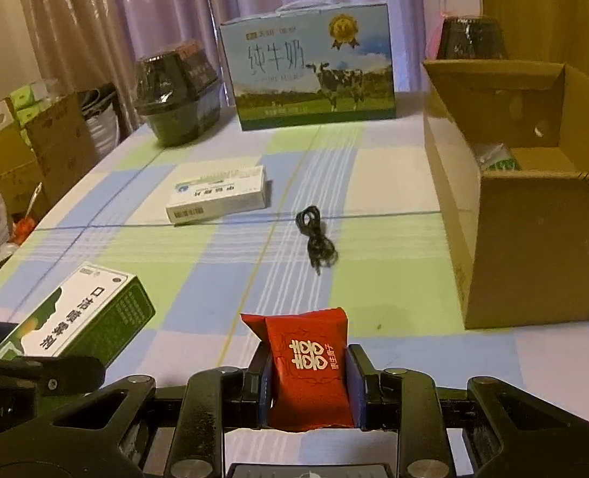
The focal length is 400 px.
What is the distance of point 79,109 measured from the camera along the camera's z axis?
138.6 cm

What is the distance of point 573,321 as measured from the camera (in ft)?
0.857

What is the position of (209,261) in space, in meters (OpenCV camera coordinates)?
(-0.088, 0.023, 0.415)

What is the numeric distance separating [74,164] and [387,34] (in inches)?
48.39

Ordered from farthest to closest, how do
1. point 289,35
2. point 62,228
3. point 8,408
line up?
point 289,35
point 62,228
point 8,408

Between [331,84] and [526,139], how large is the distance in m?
0.321

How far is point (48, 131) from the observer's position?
117.6 centimetres

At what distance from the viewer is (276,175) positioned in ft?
1.794

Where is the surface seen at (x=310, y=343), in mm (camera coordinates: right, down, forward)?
(5, 35, 133)

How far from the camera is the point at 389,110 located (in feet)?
2.110

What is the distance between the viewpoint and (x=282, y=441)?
0.776 ft

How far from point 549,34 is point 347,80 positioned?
18.27 inches

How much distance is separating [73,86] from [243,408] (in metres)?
2.169

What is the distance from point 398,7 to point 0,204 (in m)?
1.561

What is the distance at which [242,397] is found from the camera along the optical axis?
9.4 centimetres

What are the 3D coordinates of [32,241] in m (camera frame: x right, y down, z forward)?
(-0.407, 0.000, 0.534)

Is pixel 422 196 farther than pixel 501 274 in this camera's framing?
Yes

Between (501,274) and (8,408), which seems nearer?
(8,408)

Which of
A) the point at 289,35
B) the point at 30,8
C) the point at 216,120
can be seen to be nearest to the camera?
the point at 289,35

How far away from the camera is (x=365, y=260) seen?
37.5 centimetres

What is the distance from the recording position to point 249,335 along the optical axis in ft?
1.053

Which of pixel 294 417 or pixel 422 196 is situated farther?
pixel 422 196

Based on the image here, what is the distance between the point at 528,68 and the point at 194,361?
522mm
